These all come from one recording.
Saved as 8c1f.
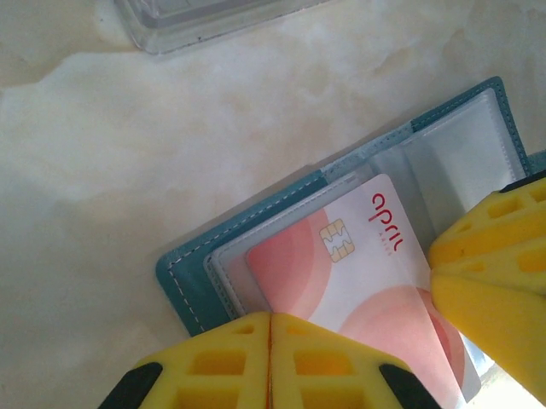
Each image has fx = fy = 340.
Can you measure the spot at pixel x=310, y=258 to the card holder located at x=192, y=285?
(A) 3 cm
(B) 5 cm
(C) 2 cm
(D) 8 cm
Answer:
A
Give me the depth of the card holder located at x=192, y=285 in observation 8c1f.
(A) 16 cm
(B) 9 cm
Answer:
B
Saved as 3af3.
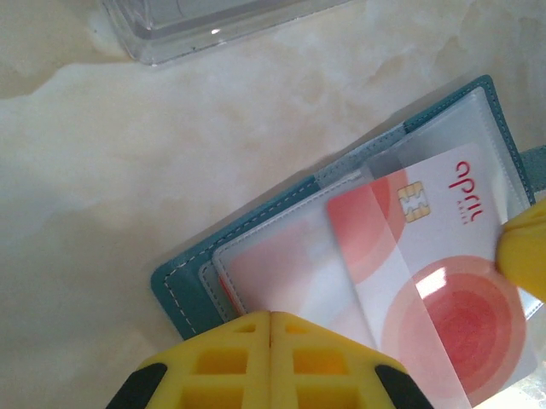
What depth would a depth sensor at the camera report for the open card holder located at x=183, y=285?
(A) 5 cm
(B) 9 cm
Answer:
B
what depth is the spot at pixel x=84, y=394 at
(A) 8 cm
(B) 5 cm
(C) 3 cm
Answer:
A
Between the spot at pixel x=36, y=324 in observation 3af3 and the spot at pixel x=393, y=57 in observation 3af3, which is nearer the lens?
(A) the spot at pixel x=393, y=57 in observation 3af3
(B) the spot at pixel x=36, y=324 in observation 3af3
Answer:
B
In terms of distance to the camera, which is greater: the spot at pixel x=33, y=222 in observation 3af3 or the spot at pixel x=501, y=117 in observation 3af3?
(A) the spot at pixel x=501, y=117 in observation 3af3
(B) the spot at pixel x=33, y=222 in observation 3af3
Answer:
A
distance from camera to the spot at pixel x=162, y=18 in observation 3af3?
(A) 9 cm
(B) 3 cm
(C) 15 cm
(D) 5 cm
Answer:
A
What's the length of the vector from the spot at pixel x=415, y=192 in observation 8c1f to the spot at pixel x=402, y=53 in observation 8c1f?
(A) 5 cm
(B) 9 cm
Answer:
A
